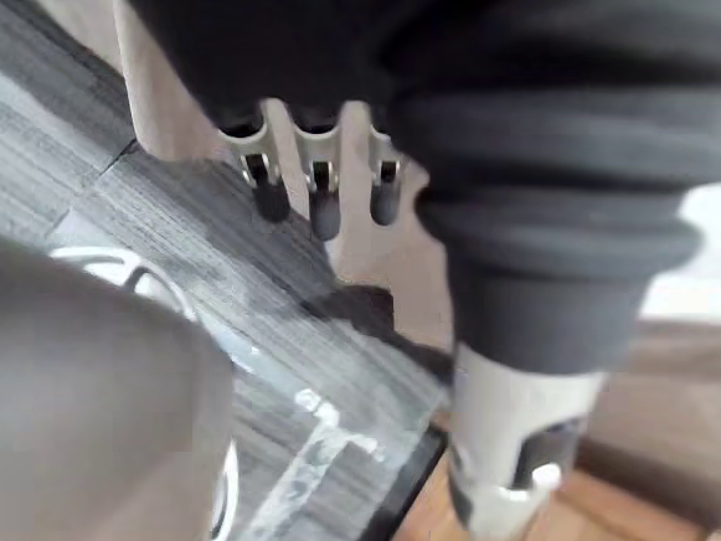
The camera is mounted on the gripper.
Operator: Camera-wise, the surface at [389, 339] or the surface at [82, 238], which is closer? Answer in JSON.
Robot: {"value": "surface at [82, 238]"}
Operator: From where this photo was taken, how far away is the surface at [396, 484] in inches? Answer in JSON.
Robot: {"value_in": 29.4}
Operator: dist the surface at [82, 238] to the surface at [603, 326] in inches? Answer in JSON.
Robot: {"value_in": 25.8}
Operator: Between the surface at [622, 226] and the surface at [73, 77], what's the distance in inches? Answer in JSON.
Robot: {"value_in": 28.2}
Operator: Distance of the surface at [73, 77] from the lens in inches? Answer in JSON.
Robot: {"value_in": 21.5}
Operator: Is the surface at [603, 326] nearer than 5.5 inches to the camera or not? Answer in JSON.
Robot: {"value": true}
Operator: What distance is the surface at [622, 226] from the camera at in inches? Answer in JSON.
Robot: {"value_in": 2.2}
